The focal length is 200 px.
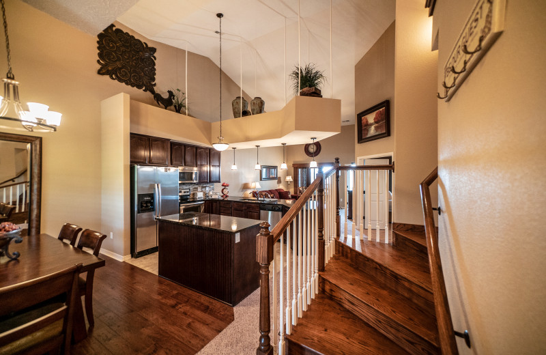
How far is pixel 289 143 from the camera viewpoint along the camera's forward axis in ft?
16.8

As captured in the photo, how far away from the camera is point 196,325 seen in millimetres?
2064

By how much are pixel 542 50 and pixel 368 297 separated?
174cm

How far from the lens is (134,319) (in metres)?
2.15

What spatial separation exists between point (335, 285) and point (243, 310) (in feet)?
3.89

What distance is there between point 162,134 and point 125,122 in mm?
990

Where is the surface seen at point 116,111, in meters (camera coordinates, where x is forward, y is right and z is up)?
(3.77, -2.96, 1.24)

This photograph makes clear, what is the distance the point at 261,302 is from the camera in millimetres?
1292

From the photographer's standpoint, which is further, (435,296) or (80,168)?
(80,168)

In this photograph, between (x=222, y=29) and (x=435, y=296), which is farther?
(x=222, y=29)

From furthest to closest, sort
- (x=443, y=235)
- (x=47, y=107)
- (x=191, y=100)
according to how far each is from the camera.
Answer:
(x=191, y=100) → (x=47, y=107) → (x=443, y=235)

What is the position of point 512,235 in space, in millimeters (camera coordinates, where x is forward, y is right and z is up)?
(642, 770, -186)

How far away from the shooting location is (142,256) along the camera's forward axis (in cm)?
391

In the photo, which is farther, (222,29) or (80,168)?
(222,29)

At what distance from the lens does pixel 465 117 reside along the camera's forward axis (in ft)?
3.38

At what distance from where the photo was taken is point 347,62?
15.8 feet

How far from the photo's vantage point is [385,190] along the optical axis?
8.78ft

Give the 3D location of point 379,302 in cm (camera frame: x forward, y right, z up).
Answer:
(160, 86, -100)

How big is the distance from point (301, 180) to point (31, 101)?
28.3 ft

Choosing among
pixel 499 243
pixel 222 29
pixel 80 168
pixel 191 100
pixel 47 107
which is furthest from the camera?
pixel 191 100

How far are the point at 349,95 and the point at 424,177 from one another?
4.99 meters

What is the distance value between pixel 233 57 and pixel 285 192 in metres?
5.37

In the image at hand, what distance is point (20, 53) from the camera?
3.16 meters
